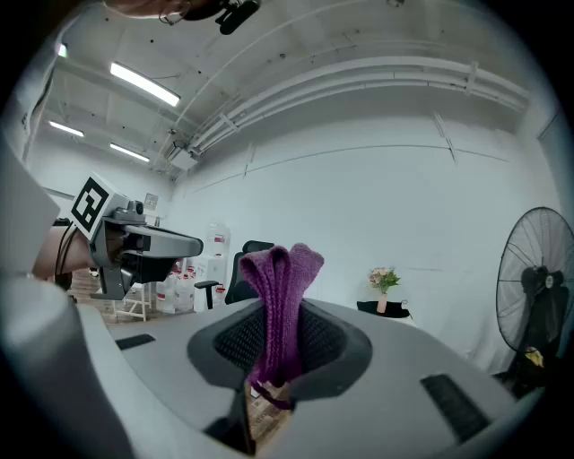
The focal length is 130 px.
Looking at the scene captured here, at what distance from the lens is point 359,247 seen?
101.3cm

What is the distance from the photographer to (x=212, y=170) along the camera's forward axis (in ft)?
8.54

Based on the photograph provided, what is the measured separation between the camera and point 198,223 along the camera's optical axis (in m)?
2.43

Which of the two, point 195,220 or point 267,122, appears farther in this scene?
point 195,220

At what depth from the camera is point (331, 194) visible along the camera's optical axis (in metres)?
1.22

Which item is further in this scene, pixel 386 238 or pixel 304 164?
pixel 304 164

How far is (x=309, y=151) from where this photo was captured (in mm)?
1428

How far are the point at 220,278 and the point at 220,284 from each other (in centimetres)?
8.5

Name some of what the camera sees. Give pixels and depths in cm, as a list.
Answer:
- cloth (282, 297): 9.6 cm

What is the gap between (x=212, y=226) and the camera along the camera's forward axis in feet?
5.55

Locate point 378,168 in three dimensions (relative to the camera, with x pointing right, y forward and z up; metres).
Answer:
(0.834, 1.023, 0.557)

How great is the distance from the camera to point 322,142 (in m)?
1.36

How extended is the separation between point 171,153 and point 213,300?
3357mm

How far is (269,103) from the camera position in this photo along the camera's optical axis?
4.287 ft

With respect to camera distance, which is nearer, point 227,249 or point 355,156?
point 355,156

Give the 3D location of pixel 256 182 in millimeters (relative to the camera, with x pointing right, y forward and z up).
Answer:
(-412, 1764, 644)

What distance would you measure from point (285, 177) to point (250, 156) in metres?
0.90

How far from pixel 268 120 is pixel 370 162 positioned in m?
1.90
